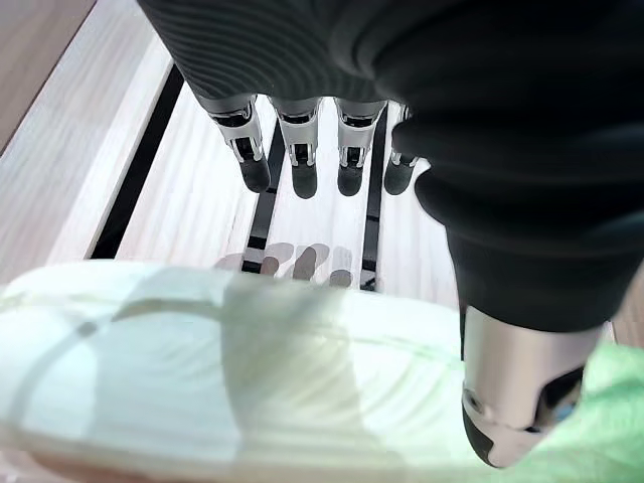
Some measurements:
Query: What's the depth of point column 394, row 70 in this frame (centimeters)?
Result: I'd say 6cm.
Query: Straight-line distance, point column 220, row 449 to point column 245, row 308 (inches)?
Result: It's about 2in.
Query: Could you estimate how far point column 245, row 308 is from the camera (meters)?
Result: Roughly 0.16m.
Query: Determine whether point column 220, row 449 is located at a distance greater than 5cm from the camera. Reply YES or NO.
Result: YES
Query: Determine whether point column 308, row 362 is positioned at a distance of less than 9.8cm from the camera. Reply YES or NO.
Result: NO
